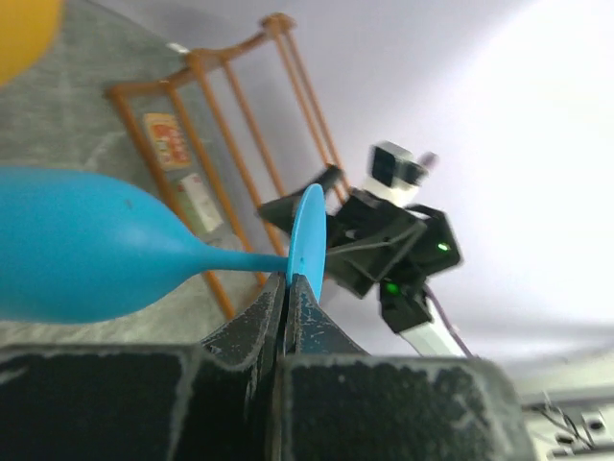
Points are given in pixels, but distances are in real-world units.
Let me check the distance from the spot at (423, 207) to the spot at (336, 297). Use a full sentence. Measured in 3D, the distance from the spot at (423, 207) to the spot at (336, 297) is 514mm.
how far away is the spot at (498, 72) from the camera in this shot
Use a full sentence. The estimated depth of the spot at (498, 72) from the camera is 752mm.
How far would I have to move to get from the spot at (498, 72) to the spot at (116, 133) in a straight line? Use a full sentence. The spot at (498, 72) and the spot at (116, 133) are 735mm apart.
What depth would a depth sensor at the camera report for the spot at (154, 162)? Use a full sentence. The camera sees the spot at (154, 162) at a depth of 667mm.
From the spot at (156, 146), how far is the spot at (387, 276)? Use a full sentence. The segment joining the spot at (156, 146) and the spot at (387, 276) has a length of 478mm.
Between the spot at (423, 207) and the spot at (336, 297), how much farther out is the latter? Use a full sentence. The difference in camera distance, the spot at (336, 297) minus the spot at (423, 207), is 471mm.
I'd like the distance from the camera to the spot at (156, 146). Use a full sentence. From the viewpoint of this photo, the spot at (156, 146) is 686mm away.
